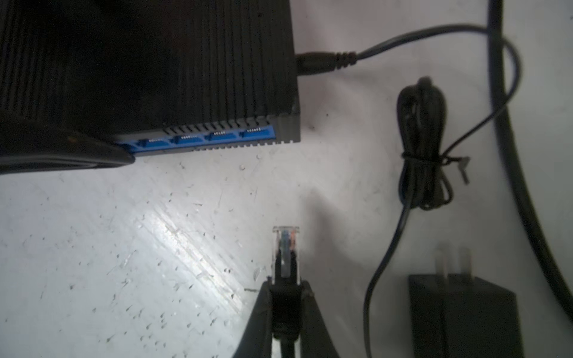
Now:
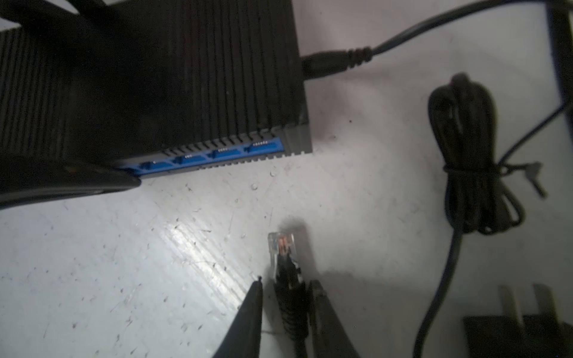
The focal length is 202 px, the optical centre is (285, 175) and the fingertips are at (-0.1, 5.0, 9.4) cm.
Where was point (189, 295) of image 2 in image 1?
[181, 260]
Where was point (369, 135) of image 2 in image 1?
[344, 127]
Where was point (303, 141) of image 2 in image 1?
[293, 130]
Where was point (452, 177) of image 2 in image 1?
[407, 162]
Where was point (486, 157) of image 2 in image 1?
[434, 149]
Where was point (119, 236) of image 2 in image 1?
[116, 207]
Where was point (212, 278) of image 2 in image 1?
[202, 245]
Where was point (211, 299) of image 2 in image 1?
[201, 263]
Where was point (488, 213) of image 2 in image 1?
[429, 193]
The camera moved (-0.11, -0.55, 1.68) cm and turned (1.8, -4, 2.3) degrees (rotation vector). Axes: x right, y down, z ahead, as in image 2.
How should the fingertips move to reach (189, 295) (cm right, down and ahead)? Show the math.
Match in image 1: (181, 260)
Lens distortion: small
Corrected for the turn = (181, 260) rotated by (-1.8, 4, -2.3) degrees = (200, 268)
Shift in y = 268 - 295 = -27 px
Pixels from centre = 268 - 175 = 93 px
Depth = (focal length * move down - pixels from centre * move ahead) / shift = (202 * (-0.55) - 93 * 1.68) / (-27) = (-111.1 - 156.24) / (-27) = -267.34 / (-27) = 9.9 cm
Right of the camera: about -4.7 cm
Down from the camera: about 5.5 cm
From the fingertips = (right, down, depth) - fingertips = (-4.7, 5.5, 9.9) - (-0.1, 5.0, 9.4) = (-4.6, 0.5, 0.5) cm
Between the fingers? maybe
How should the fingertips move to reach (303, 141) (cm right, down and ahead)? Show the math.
Match in image 1: (293, 130)
Lens distortion: small
Corrected for the turn = (293, 130) rotated by (-1.8, 4, -2.3) degrees = (305, 136)
Shift in y = 136 - 141 = -5 px, too small to triangulate
Depth by eye: about 7.5 cm
Right of the camera = (x - centre x) * depth / focal length = (303 - 285) * 7.5 / 202 = 0.7 cm
Down from the camera = (y - centre y) * depth / focal length = (141 - 175) * 7.5 / 202 = -1.3 cm
From the fingertips = (right, down, depth) - fingertips = (0.7, -1.3, 7.5) - (-0.1, 5.0, 9.4) = (0.8, -6.3, -1.9) cm
Between the fingers? no
